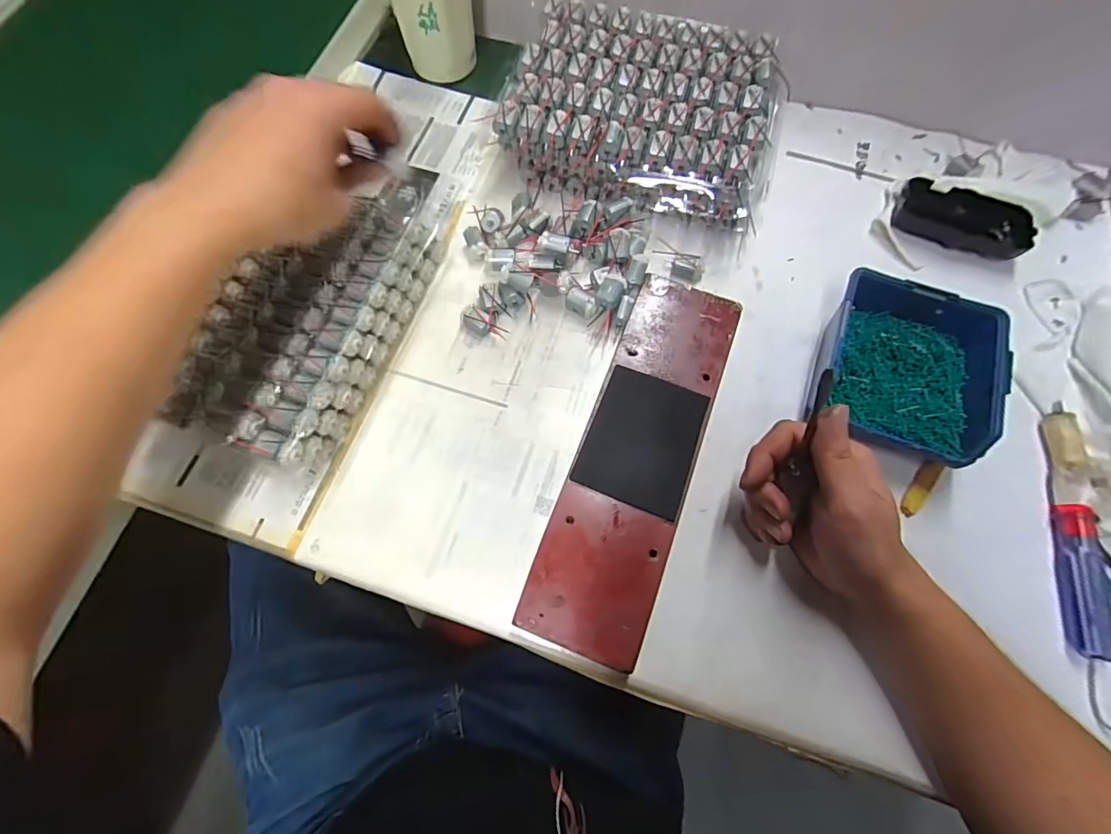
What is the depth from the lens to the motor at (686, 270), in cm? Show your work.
Edge pixels: (670, 270), (702, 270)
Real size across the line of sight ≈ 2.9 cm
Size in pixels = 702 - 670 = 32 px
Focal length ≈ 470 px
Distance = focal length · real size / size in pixels = 470 · 2.9 / 32 = 42.6 cm
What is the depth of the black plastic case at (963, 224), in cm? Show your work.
Edge pixels: (894, 202), (1035, 237)
Real size across the line of sight ≈ 13.1 cm
Size in pixels = √((1035 - 894)² + (237 - 202)²) = 145 px
Distance = focal length · real size / size in pixels = 470 · 13.1 / 145 = 42.5 cm
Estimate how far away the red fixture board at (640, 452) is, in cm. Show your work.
Edge pixels: (693, 288), (570, 650)
Real size across the line of sight ≈ 29.0 cm
Size in pixels = √((693 - 570)² + (650 - 288)²) = 382 px
Distance = focal length · real size / size in pixels = 470 · 29.0 / 382 = 35.7 cm
